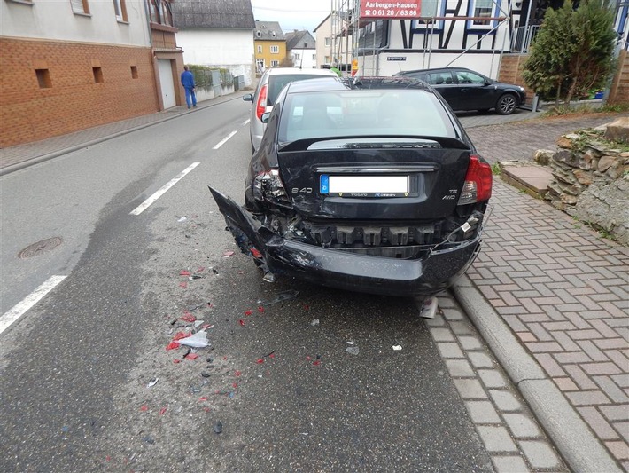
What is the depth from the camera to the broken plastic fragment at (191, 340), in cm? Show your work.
Opposite edges: (180, 344), (207, 332)
Physical size parallel to the image plane ~ 21.8 cm
Size in pixels = sqrt((207 - 180)**2 + (344 - 332)**2) = 30 px
Focal length ~ 430 px
Depth = focal length * physical size / size in pixels = 430 * 21.8 / 30 = 312.5 cm
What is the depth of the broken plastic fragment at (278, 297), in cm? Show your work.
Opposite edges: (258, 304), (299, 291)
Physical size parallel to the image plane ~ 36.8 cm
Size in pixels = sqrt((299 - 258)**2 + (304 - 291)**2) = 43 px
Depth = focal length * physical size / size in pixels = 430 * 36.8 / 43 = 368.0 cm
